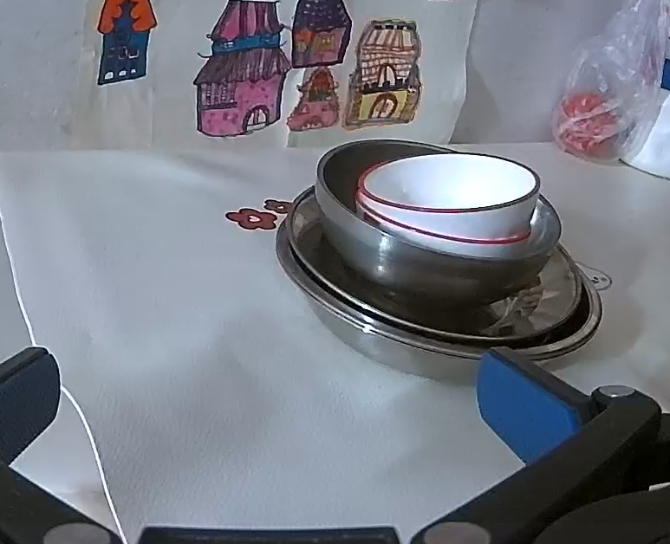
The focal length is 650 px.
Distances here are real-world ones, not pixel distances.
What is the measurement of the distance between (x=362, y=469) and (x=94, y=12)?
14.04 inches

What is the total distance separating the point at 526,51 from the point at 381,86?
20.2 centimetres

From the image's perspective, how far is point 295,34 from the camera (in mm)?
495

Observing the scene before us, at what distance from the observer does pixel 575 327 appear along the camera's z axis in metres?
0.286

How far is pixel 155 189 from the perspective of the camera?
1.346ft

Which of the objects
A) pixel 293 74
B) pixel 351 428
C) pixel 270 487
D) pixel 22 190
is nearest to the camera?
pixel 270 487

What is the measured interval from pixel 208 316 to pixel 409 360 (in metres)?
0.092

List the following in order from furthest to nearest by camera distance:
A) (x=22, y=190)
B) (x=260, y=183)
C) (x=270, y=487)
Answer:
(x=260, y=183) → (x=22, y=190) → (x=270, y=487)

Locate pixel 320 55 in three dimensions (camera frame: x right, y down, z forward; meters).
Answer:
(-0.010, -0.179, 0.519)

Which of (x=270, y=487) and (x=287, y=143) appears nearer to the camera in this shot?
(x=270, y=487)

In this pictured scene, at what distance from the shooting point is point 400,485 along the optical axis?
0.220 meters

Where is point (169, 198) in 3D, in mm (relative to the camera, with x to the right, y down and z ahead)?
(-105, -46, 404)

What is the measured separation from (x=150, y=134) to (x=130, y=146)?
0.018 m

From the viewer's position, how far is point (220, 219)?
389 mm

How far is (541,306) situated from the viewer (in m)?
0.304

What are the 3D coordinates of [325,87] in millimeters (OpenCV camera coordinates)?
(-7, -156, 535)

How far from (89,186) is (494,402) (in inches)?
12.99

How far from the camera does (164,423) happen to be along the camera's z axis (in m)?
0.222

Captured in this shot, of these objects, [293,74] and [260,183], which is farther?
[293,74]

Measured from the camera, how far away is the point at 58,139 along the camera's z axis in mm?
435

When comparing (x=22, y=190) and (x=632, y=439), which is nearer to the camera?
(x=632, y=439)

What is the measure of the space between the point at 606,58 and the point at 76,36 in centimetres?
53.3

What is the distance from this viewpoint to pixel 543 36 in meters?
0.661
